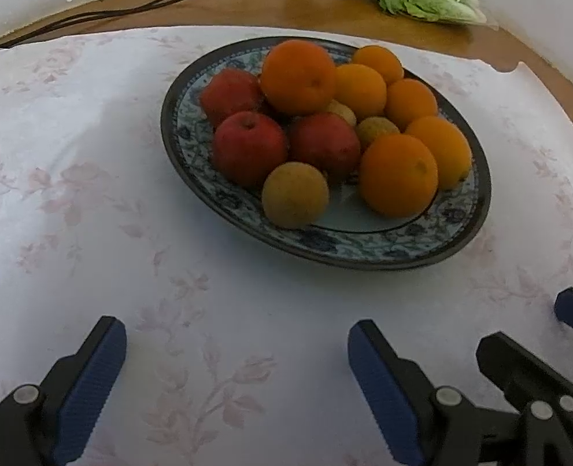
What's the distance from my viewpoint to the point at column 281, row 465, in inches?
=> 3.9
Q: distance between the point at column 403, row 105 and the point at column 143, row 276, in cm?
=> 15.5
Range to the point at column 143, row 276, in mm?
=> 128
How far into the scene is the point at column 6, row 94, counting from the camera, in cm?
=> 18.1
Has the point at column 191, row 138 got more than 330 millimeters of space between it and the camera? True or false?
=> false
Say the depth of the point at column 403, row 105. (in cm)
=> 17.7
